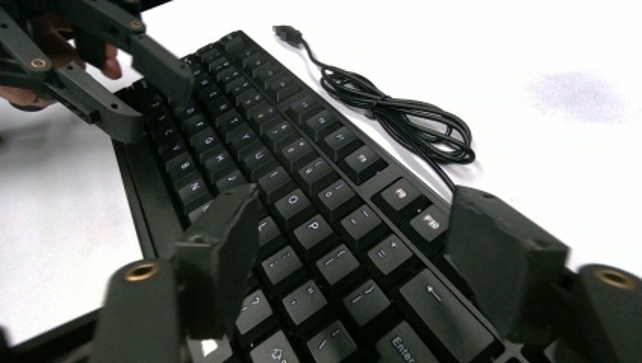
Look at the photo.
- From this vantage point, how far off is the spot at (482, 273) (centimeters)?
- Depth: 8.1 centimeters.
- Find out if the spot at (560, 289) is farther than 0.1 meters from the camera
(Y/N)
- N.
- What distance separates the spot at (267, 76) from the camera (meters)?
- About 0.225 meters.
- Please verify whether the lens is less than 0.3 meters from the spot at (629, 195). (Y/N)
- Y.
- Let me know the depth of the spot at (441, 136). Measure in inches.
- Somewhere near 7.2 inches.
